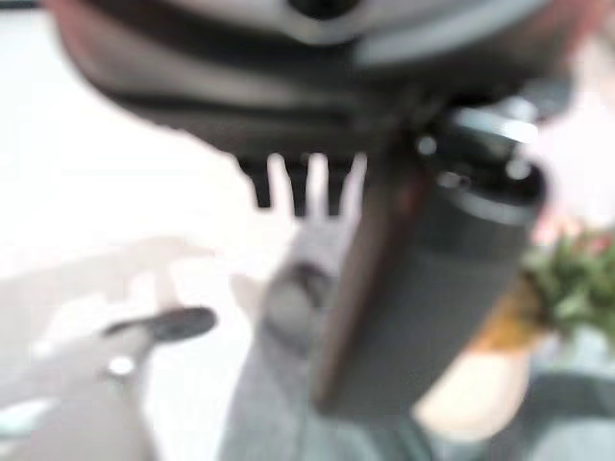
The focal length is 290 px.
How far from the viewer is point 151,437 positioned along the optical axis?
29.7 centimetres

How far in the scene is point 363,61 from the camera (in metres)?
0.039

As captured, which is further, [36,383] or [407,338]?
[36,383]

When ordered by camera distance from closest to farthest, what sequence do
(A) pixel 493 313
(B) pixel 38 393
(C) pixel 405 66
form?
1. (C) pixel 405 66
2. (A) pixel 493 313
3. (B) pixel 38 393

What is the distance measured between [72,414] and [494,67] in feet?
0.900

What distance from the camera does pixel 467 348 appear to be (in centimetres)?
6.4

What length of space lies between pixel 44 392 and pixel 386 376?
0.279 metres

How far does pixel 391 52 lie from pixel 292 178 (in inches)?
3.67

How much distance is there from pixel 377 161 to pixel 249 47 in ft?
0.107

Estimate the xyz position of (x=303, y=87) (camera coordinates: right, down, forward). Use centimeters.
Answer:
(-0.3, -2.2, 4.1)

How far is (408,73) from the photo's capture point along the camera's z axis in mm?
40

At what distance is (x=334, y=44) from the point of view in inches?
1.48

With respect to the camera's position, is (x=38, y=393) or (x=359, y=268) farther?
(x=38, y=393)

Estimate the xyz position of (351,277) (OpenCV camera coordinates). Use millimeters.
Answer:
(7, 8, 69)

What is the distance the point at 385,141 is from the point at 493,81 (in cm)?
1.8

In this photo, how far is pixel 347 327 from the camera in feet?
0.229

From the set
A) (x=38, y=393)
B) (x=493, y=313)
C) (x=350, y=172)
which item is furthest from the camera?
(x=38, y=393)

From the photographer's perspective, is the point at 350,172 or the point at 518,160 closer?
the point at 518,160

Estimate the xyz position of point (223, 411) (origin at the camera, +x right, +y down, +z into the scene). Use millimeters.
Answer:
(-97, 169, 291)

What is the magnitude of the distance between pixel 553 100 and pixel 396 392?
2.83 inches

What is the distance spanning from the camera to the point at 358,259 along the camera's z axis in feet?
0.212

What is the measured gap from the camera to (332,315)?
80 millimetres

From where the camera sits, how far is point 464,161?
0.049m
